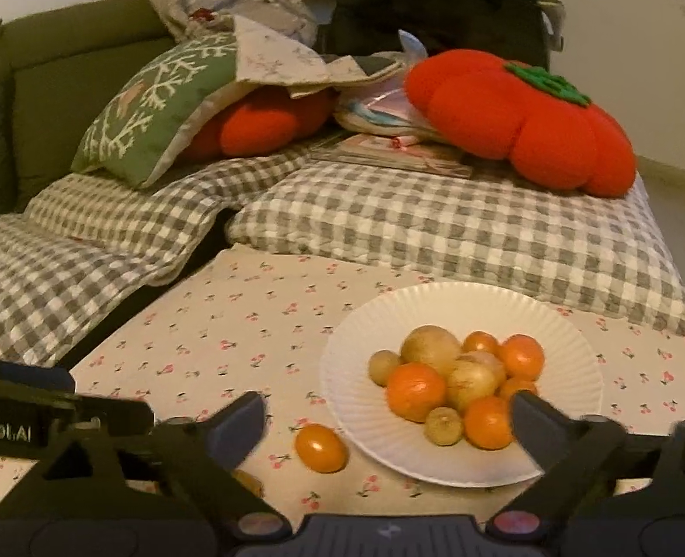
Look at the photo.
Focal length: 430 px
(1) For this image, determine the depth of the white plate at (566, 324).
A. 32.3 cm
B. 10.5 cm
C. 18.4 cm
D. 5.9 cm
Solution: A
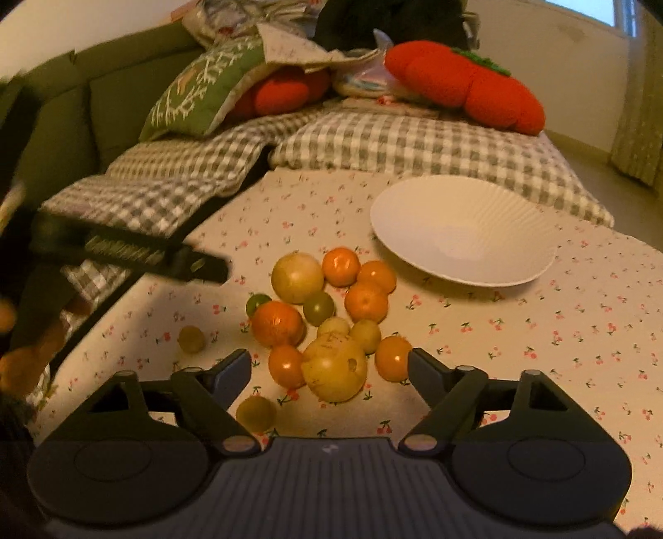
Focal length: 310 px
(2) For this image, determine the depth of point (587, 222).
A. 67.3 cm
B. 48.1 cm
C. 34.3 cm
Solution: C
